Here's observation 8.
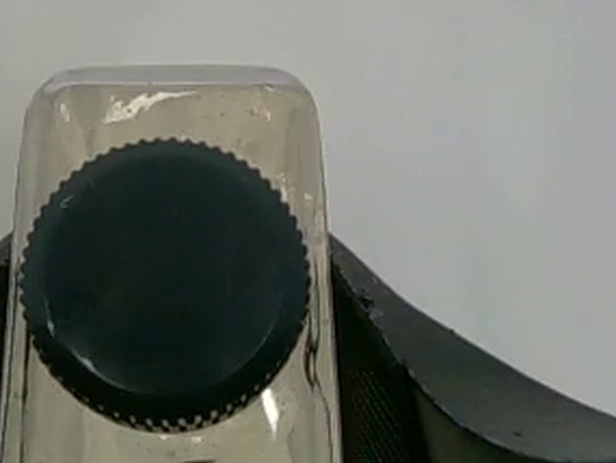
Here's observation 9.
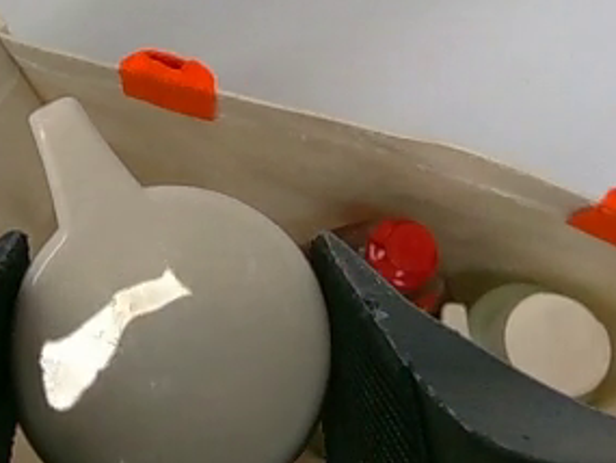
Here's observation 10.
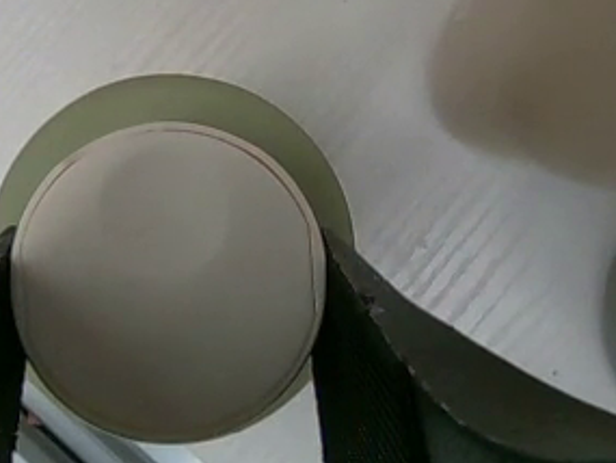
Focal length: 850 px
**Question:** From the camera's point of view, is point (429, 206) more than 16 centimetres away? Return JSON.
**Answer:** {"value": true}

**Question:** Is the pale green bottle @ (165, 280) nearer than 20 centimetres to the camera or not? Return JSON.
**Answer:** {"value": true}

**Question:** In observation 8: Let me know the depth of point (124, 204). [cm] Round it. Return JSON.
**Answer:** {"value_cm": 10}

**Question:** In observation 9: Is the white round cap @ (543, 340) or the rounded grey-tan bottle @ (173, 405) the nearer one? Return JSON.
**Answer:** {"value": "rounded grey-tan bottle"}

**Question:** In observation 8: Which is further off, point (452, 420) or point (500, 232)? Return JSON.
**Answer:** {"value": "point (500, 232)"}

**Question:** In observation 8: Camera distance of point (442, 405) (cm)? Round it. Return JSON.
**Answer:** {"value_cm": 8}

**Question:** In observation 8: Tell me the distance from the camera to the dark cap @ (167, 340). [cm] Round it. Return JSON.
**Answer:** {"value_cm": 10}

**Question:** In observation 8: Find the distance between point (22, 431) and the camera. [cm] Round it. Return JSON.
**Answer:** {"value_cm": 12}

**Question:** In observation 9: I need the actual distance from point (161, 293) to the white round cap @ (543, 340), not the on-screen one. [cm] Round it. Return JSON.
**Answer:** {"value_cm": 32}

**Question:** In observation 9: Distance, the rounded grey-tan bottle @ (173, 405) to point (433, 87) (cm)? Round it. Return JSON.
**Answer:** {"value_cm": 51}

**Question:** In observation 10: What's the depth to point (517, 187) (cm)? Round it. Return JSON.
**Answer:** {"value_cm": 28}

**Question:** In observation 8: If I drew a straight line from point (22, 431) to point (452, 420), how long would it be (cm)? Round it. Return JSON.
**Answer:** {"value_cm": 7}

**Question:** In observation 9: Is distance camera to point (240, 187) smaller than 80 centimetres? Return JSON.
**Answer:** {"value": true}

